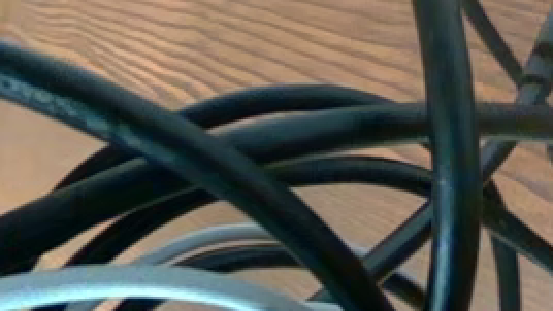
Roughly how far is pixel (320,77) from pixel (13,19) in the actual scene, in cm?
They're about 51.8 centimeters apart.
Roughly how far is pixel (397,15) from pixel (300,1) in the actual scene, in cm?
They're about 7.8 centimeters apart.
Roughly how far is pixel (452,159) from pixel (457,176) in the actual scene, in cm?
They're about 0.2 centimeters apart.
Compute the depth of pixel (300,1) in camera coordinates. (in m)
0.417 meters from the camera.
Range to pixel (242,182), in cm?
It's 8.4 centimeters away.
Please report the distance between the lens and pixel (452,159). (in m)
Depth: 0.085 meters.
